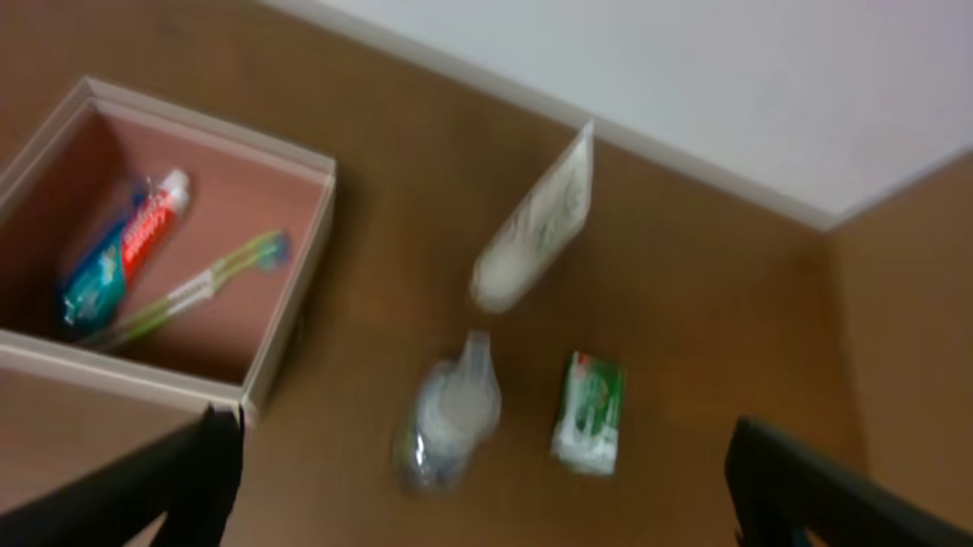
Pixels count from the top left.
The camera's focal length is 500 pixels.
Would the toothpaste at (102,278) be cut away before the middle if you cropped the photo bit by bit from its right side?
A. no B. yes
A
If the picture stays fixed, which way must the frame move to put the toothpaste in the centre, right or left?
A. right B. left
B
